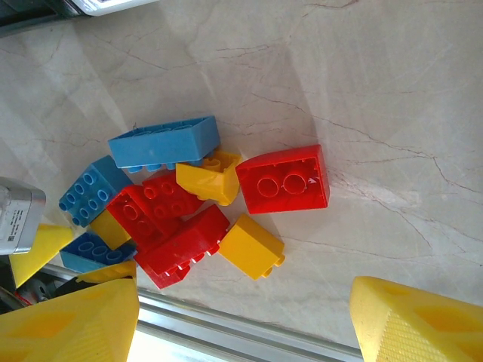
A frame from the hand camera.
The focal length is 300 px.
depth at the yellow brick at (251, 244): 203 mm.
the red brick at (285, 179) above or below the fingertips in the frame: Above.
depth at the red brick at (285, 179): 167 mm.
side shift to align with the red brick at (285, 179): Right 25 mm.
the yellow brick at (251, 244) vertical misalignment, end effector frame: Down 56 mm.
